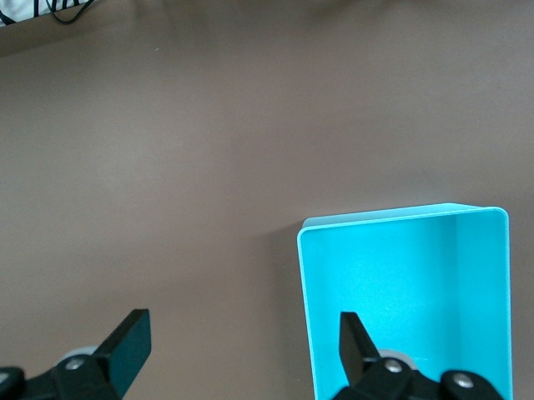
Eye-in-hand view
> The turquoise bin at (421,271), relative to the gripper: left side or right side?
right
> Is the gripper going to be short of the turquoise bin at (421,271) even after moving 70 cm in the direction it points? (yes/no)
No
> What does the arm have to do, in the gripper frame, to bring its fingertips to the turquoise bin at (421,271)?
Right by 23.6 cm, down by 7.7 cm, forward by 29.4 cm
